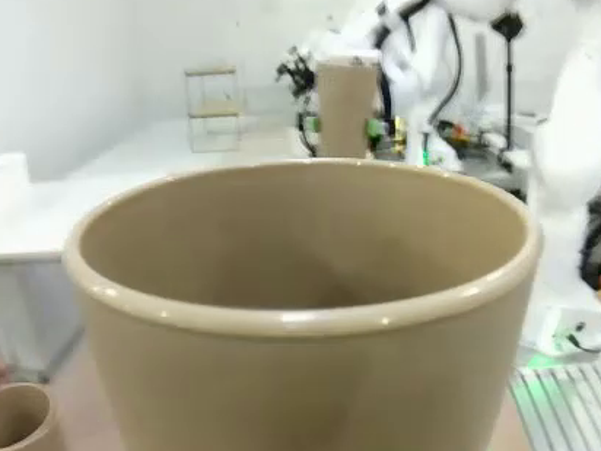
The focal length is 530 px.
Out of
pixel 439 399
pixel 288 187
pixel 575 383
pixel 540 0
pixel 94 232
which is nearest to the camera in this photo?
pixel 439 399

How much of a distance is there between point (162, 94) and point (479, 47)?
2116 millimetres

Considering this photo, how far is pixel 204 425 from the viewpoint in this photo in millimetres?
63

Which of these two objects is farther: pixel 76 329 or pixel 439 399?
pixel 76 329

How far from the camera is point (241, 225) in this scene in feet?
0.393

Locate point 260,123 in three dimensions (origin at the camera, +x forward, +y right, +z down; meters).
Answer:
(2.653, -0.199, -0.519)

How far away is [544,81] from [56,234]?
3.323 metres

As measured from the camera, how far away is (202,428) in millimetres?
64

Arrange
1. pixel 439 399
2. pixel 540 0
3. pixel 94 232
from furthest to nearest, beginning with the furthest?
pixel 540 0 → pixel 94 232 → pixel 439 399

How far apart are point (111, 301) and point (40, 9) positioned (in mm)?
2623

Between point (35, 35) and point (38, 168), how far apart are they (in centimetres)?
62.6

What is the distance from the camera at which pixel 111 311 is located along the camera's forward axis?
63 mm

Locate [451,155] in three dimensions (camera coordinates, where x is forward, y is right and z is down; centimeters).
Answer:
(202.3, 59.4, -28.0)

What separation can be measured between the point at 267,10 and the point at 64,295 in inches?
89.24

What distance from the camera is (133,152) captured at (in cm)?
244.5

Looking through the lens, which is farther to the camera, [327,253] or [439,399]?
[327,253]

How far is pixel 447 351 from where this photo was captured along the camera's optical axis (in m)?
0.061

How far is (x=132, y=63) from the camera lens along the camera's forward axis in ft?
11.103

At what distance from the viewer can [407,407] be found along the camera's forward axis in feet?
0.205

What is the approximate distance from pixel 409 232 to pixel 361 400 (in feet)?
0.199

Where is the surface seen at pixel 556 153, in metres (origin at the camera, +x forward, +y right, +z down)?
(0.757, 0.398, -0.116)

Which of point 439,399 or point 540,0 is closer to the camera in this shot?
point 439,399

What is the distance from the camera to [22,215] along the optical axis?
53.87 inches
